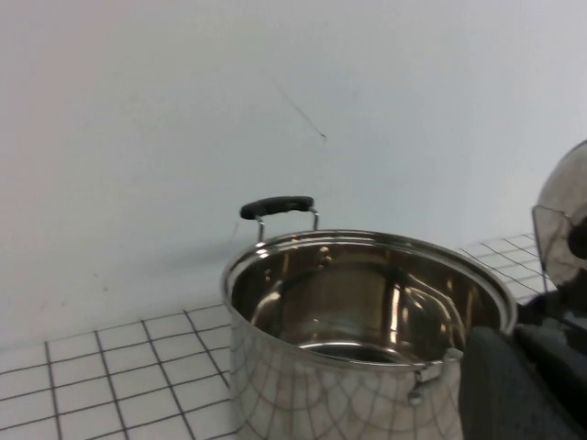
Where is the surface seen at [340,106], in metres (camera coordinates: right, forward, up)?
(0.058, 0.637, 0.138)

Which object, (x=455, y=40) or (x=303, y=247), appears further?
(x=455, y=40)

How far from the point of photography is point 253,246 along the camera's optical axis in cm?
49.7

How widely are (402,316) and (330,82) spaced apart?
26.9 centimetres

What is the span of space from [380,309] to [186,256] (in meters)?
0.227

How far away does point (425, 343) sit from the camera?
1.682 feet

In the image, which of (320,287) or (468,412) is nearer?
(468,412)

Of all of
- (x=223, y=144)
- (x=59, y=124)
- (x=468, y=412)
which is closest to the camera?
(x=468, y=412)

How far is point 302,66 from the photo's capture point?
1.947 ft

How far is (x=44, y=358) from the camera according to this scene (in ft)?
1.766

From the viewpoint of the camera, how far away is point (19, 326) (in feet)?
1.846

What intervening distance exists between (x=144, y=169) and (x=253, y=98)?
13.5 cm

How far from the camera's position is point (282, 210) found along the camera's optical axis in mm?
545

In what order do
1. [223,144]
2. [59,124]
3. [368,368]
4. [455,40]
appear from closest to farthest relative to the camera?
[368,368], [59,124], [223,144], [455,40]

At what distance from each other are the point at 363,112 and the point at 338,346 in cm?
27.7

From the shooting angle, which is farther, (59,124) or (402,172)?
(402,172)

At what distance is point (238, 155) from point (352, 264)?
0.175 metres

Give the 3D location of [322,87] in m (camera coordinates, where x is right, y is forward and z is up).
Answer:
(0.036, 0.614, 0.155)

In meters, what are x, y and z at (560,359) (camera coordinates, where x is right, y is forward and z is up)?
(0.046, 0.094, -0.022)

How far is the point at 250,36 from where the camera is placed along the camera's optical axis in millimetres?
554

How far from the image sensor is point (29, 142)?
0.501 m

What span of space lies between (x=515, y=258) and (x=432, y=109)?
0.988 ft

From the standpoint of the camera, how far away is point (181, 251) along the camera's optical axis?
2.038 ft
